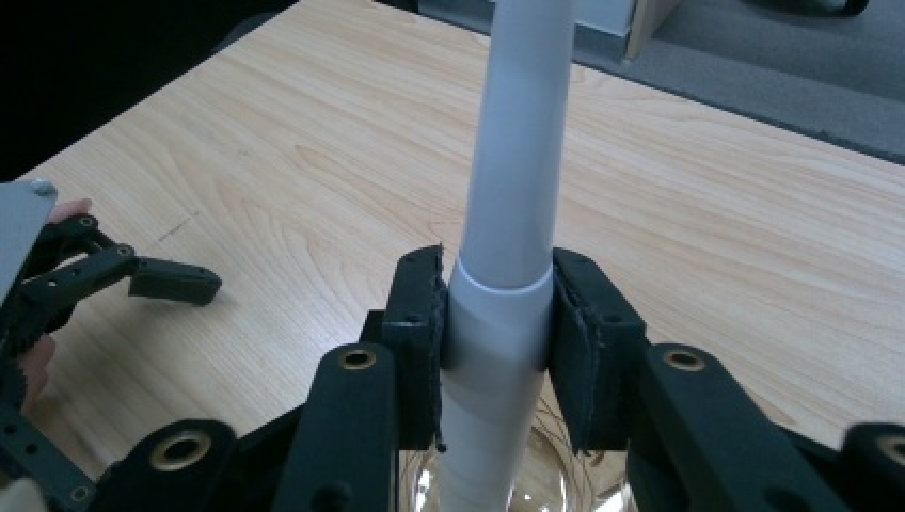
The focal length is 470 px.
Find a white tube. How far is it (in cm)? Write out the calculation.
Position in the image: (513, 257)
Endpoints: (460, 252), (551, 259)
Apparent span = √((551 - 460)² + (259 - 252)²) = 91 px
Actual span ≈ 1.7 cm
Depth = focal length · actual span / apparent span = 470 · 1.7 / 91 = 8.8 cm
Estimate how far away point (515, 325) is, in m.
0.086
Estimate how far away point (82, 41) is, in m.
1.080
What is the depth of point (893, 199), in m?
0.259
